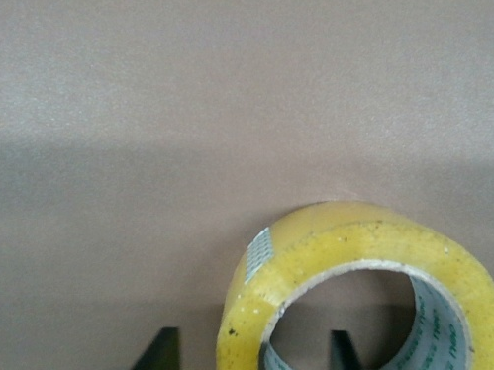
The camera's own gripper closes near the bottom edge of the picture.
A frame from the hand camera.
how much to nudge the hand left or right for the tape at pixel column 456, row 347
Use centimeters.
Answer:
Maybe 7.9 cm to the right.
